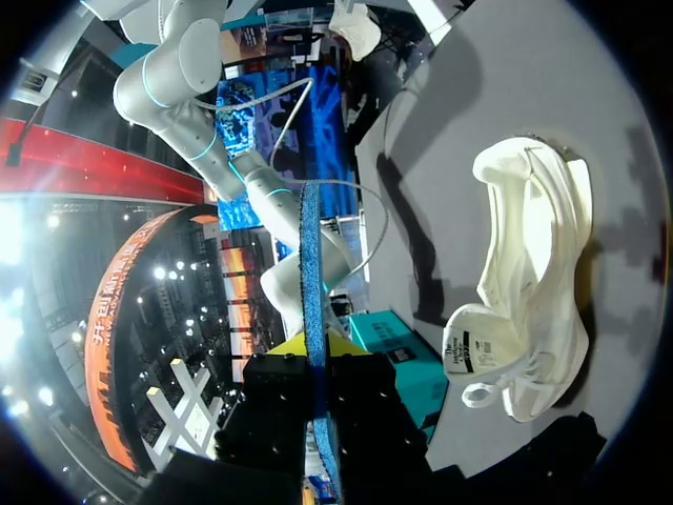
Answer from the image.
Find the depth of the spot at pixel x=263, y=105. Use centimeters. 200.5 centimeters
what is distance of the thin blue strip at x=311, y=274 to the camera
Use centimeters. 8.4 centimeters
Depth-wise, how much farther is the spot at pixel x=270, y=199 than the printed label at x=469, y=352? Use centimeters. 31.6 centimeters
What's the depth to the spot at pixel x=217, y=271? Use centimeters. 624.9 centimeters
